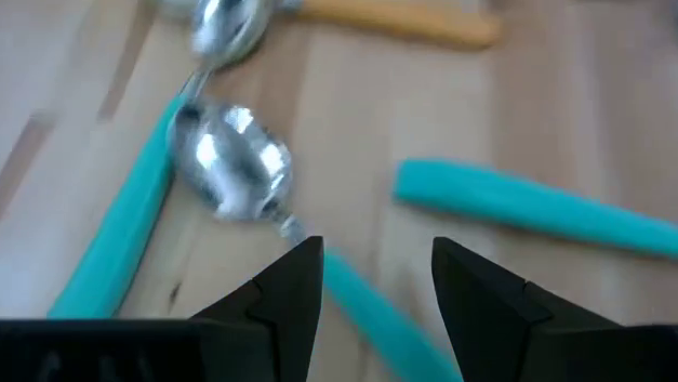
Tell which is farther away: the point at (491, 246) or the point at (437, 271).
the point at (491, 246)
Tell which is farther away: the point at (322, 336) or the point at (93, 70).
the point at (93, 70)
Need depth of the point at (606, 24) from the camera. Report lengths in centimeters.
approx. 17.1 cm
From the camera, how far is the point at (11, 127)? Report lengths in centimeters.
approx. 17.3 cm
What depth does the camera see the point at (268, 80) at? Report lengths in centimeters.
approx. 17.2 cm
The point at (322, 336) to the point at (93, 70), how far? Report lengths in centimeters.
approx. 17.8 cm
